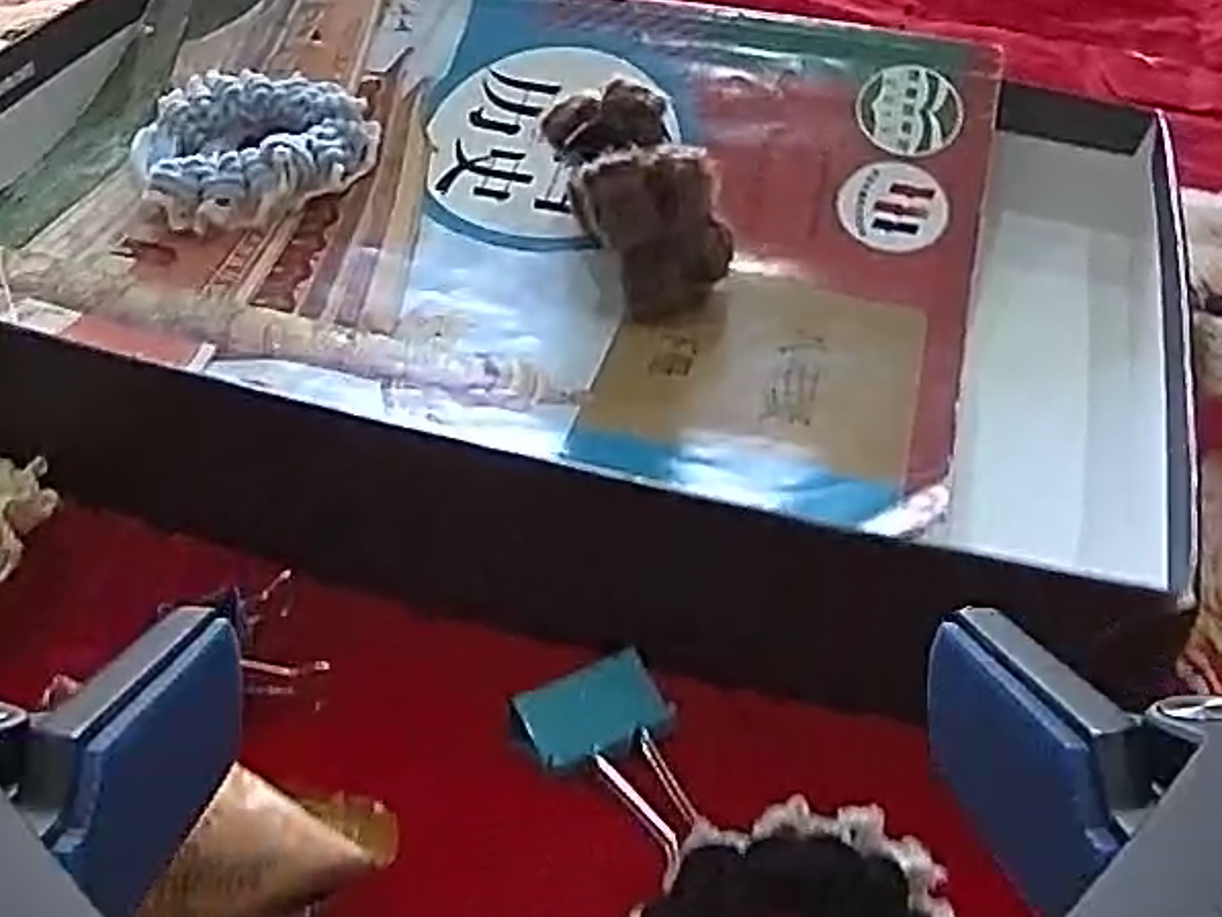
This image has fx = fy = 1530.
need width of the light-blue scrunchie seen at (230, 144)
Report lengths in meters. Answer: roughly 0.066 meters
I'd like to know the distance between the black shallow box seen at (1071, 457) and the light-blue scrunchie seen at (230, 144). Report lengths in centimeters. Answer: roughly 24.1 centimeters
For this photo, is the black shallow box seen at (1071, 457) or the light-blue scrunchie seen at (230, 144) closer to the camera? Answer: the black shallow box
